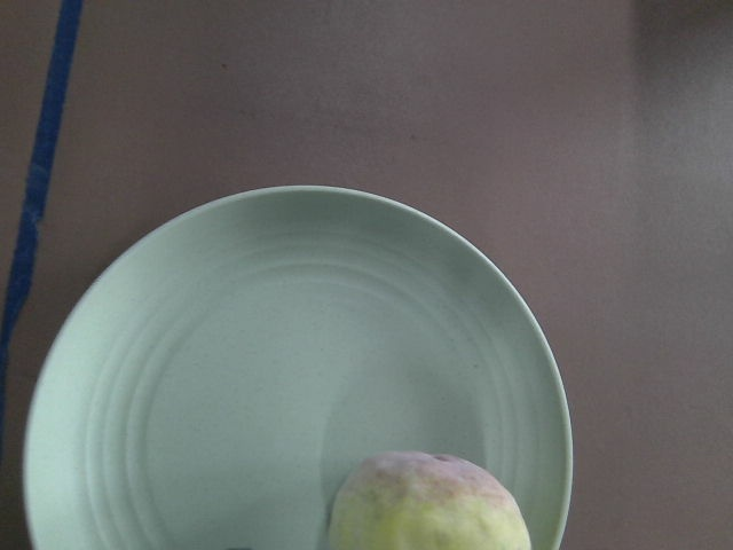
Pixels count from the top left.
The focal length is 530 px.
Query: How far off is the point at (581, 219) from whoever took this picture, in centimetres? A rough figure will do. Write numbers in words.
Result: Twenty-eight centimetres
Query: How far off is the point at (710, 57) from whoever took this picture, in centimetres? A rough figure will do. Write numbers in words.
Result: Thirty centimetres
Query: How far off is the point at (104, 215) from whoever took this picture, in centimetres? A rough figure will do. Write numbers in words.
Result: Twenty-six centimetres
